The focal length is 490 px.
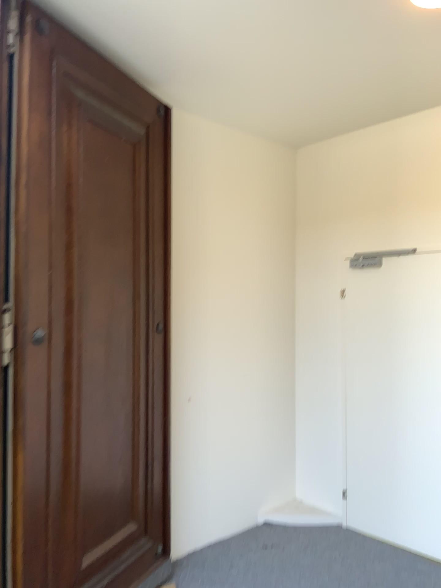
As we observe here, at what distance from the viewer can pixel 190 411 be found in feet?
10.9

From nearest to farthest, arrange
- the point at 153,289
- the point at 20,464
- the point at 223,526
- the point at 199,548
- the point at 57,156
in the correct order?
1. the point at 20,464
2. the point at 57,156
3. the point at 153,289
4. the point at 199,548
5. the point at 223,526

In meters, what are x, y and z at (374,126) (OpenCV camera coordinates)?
(1.12, -1.17, 3.54)

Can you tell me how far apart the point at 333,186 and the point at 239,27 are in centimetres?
179

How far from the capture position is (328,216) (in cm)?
386

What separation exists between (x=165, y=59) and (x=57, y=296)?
1409 millimetres

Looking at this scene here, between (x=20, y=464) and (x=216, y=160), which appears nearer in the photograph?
(x=20, y=464)

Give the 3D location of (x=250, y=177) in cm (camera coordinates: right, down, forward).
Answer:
(24, -85, 374)

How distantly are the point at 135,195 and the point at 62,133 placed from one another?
0.61 metres

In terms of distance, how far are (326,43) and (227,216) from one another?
4.65 feet

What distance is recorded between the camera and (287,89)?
297 cm

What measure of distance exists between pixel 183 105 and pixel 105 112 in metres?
0.98

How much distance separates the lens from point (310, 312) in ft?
13.0

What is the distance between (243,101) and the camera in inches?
124

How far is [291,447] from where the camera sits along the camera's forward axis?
4043mm

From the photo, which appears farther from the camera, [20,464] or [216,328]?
[216,328]

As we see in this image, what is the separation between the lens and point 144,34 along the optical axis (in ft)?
7.69

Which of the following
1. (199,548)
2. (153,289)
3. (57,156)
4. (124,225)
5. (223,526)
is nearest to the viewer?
(57,156)

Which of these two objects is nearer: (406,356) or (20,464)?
(20,464)

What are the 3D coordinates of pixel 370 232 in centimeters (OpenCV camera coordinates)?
(110, -41, 358)

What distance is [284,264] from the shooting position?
4.02 m

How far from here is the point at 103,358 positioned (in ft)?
7.73

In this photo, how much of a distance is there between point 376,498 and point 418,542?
1.20 ft
